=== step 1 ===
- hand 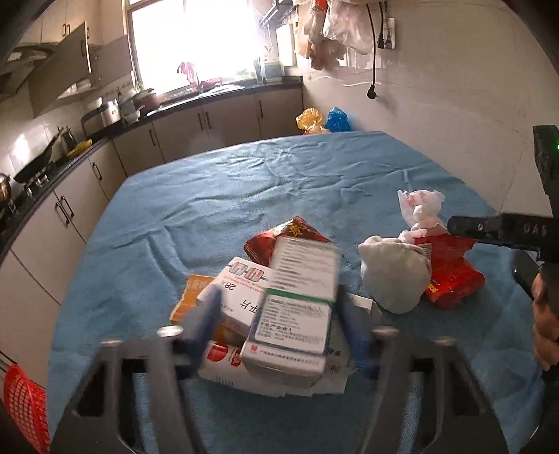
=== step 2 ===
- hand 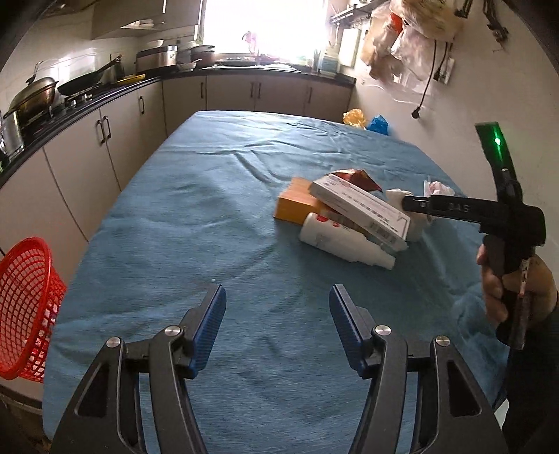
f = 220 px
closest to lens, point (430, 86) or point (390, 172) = point (390, 172)
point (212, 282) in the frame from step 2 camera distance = 16.9 centimeters
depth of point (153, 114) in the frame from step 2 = 116.3 centimeters
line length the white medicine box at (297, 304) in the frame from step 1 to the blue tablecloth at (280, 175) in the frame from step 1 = 27.8 centimeters
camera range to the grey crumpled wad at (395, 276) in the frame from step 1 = 14.1 centimeters
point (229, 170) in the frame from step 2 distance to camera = 29.1 centimeters
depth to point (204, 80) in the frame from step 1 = 143.5 centimeters
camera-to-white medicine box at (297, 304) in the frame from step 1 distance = 9.4 centimeters
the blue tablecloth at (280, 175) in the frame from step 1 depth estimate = 34.2 centimeters
